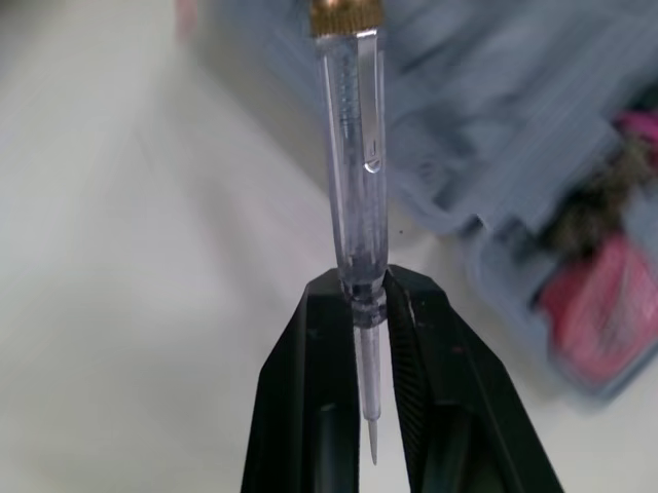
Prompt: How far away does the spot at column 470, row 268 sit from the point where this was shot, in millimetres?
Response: approximately 152 millimetres

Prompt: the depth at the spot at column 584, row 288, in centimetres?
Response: approximately 16.0 centimetres

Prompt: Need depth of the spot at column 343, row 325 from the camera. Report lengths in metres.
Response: approximately 0.070 metres

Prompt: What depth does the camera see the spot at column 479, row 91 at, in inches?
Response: approximately 5.5 inches

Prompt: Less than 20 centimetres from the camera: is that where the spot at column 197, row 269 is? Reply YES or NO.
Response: YES

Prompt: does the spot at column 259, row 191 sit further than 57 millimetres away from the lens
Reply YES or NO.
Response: YES

